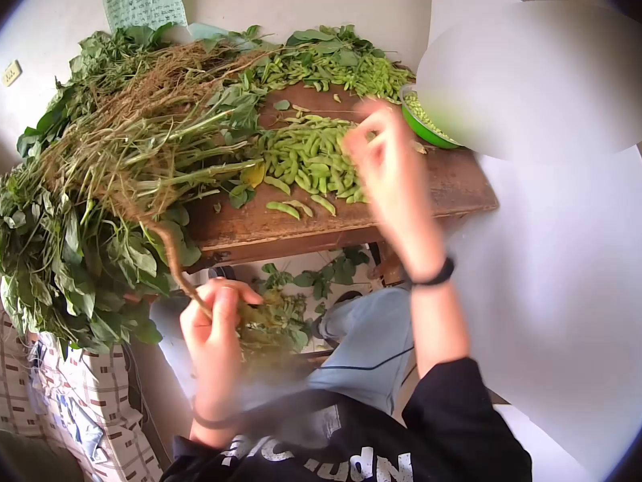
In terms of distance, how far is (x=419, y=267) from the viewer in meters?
0.241

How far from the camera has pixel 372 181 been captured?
0.782ft

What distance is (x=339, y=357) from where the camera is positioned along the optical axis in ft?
1.815

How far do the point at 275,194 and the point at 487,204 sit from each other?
1.596 ft

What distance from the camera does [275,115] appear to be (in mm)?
464

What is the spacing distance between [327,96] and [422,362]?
58.8 centimetres

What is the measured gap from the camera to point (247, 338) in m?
0.248

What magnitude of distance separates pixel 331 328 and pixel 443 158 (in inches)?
28.58

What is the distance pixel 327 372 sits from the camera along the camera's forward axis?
0.515 m

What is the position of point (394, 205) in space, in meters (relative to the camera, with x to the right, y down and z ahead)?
(0.071, -0.034, 0.230)

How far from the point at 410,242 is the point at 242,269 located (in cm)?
100.5

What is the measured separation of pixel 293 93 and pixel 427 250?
1.569 ft

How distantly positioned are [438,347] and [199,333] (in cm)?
30.0

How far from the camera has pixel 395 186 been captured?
0.736 ft

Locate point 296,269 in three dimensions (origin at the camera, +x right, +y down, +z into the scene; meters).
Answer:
(-0.118, 0.135, 1.183)

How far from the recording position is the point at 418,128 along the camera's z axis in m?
0.497

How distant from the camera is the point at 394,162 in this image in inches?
8.62

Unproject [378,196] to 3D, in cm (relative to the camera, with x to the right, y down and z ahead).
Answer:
(5.6, -4.4, 23.5)
